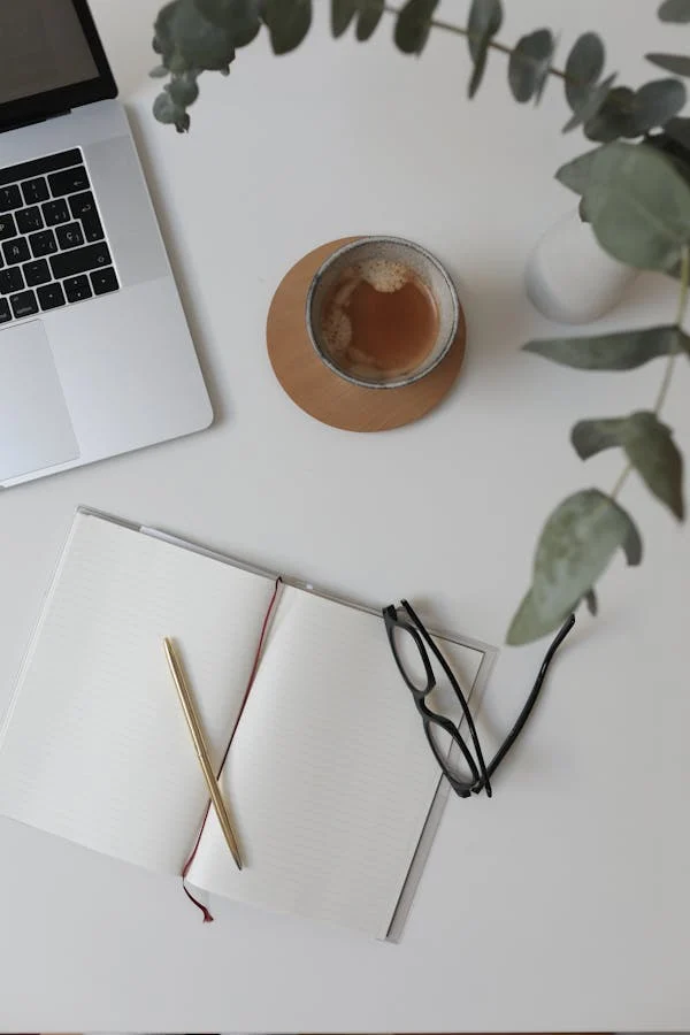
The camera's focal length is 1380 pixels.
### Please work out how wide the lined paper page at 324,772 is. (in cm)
14 centimetres.

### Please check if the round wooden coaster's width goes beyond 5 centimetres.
Yes.

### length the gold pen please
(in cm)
16 centimetres.

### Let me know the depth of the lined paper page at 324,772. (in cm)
91 centimetres.

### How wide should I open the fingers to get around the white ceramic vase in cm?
6 centimetres.

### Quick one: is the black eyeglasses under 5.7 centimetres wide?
No.

